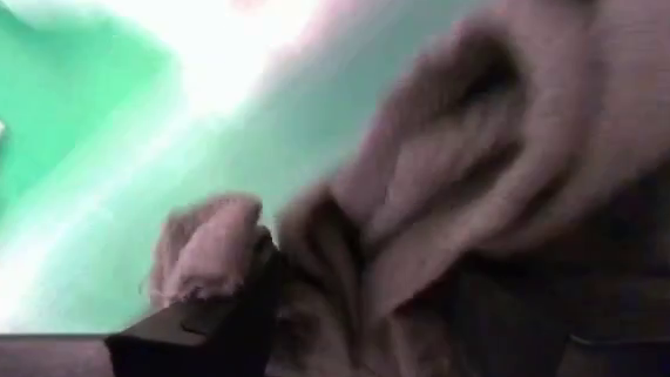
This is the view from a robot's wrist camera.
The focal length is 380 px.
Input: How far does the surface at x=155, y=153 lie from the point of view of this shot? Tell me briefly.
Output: Maybe 25.2 centimetres.
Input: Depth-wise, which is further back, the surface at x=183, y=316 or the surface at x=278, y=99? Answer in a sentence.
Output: The surface at x=278, y=99 is more distant.
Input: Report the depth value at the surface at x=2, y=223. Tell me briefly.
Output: 27.0 centimetres.
